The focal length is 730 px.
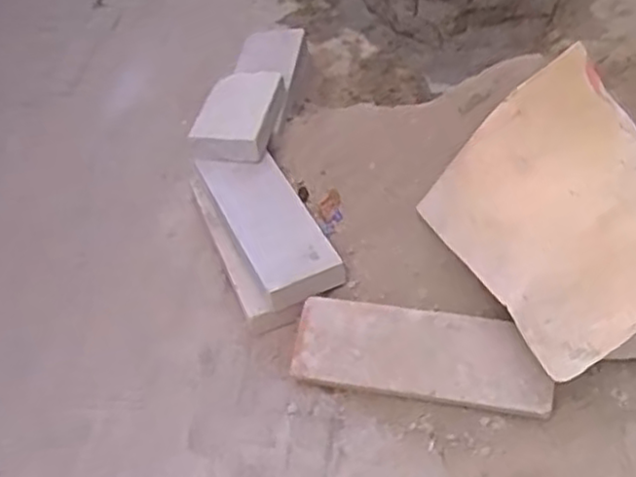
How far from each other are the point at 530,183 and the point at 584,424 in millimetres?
527

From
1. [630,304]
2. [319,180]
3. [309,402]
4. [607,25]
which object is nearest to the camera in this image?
[630,304]

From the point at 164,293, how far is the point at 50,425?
448 millimetres

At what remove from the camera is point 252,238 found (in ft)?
5.949

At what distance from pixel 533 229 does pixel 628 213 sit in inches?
7.67

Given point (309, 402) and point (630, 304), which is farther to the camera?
point (309, 402)

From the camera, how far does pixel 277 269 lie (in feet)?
5.686

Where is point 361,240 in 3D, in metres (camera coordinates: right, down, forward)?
(0.110, 0.008, 1.790)

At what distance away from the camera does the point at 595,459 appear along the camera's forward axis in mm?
1423

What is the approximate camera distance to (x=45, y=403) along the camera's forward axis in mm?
1784

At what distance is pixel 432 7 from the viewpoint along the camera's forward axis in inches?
103.02

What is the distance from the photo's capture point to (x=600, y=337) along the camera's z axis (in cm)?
140.7

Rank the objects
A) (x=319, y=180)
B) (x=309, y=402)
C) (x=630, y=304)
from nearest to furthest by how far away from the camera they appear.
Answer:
(x=630, y=304), (x=309, y=402), (x=319, y=180)

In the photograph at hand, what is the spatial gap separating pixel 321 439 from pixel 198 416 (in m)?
0.266

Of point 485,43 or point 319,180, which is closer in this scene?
point 319,180

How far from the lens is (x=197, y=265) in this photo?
197.5cm

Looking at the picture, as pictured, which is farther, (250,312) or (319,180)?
(319,180)

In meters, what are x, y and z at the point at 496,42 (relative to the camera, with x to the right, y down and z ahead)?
(0.612, -0.663, 2.526)

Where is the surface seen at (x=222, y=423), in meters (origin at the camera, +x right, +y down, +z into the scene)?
(-0.198, 0.391, 1.531)

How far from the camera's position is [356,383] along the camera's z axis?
5.257 feet

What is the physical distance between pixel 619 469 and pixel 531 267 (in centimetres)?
44.7

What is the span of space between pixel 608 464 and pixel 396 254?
65.5 cm

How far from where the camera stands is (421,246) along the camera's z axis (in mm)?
1670
